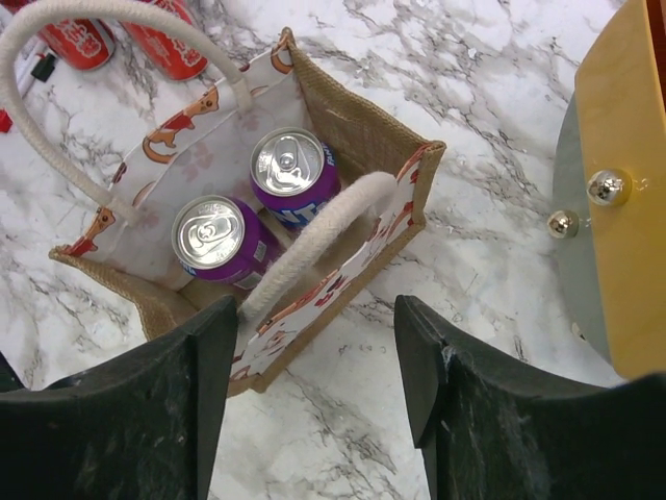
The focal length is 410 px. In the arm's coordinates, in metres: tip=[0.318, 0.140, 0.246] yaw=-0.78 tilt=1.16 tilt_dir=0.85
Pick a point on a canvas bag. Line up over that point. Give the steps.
Canvas bag: pixel (387, 164)
Spot straight below the gripper: (357, 340)
Offset right in the image ≈ 0.032 m
Offset up in the image ≈ 0.123 m
Image right, in the arm's axes = (cos(yaw), sin(yaw)) = (cos(-0.78), sin(-0.78)) = (0.711, -0.703)
Image up, in the arm's axes = (-sin(yaw), cos(yaw)) = (0.703, 0.711)
Move = offset right · image right + offset up · image up = 0.032 · (0.711, -0.703) + 0.123 · (0.703, 0.711) = (0.109, 0.065) m
Target = tip + move = (0.318, 0.140) + (0.109, 0.065) = (0.427, 0.205) m
Distance to move = √(0.109² + 0.065²) = 0.127 m
Lined up before the move (within 0.02 m)? 0.127 ≥ 0.02, so no
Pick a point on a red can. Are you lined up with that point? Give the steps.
Red can: pixel (179, 61)
Spot straight below the gripper: (357, 340)
Offset right in the image ≈ -0.175 m
Offset up in the image ≈ 0.285 m
Image right, in the arm's axes = (cos(yaw), sin(yaw)) = (cos(-0.78), sin(-0.78)) = (0.711, -0.703)
Image up, in the arm's axes = (-sin(yaw), cos(yaw)) = (0.703, 0.711)
Move = offset right · image right + offset up · image up = -0.175 · (0.711, -0.703) + 0.285 · (0.703, 0.711) = (0.076, 0.326) m
Target = tip + move = (0.318, 0.140) + (0.076, 0.326) = (0.394, 0.466) m
Distance to move = √(0.076² + 0.326²) = 0.335 m
Lined up (within 0.02 m)? 0.335 ≥ 0.02, so no
